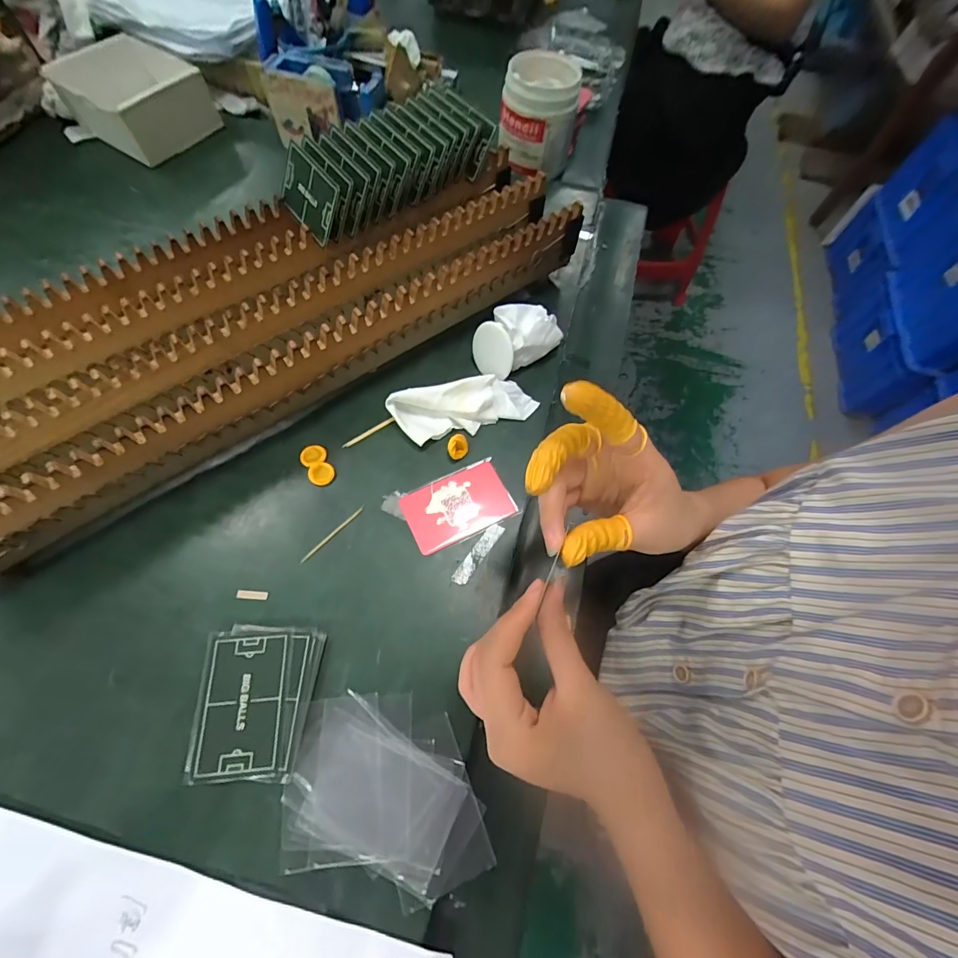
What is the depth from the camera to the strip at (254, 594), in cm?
31.3
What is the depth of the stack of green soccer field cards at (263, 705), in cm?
28.1
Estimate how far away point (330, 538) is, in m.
0.33
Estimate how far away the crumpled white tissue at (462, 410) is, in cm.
37.5
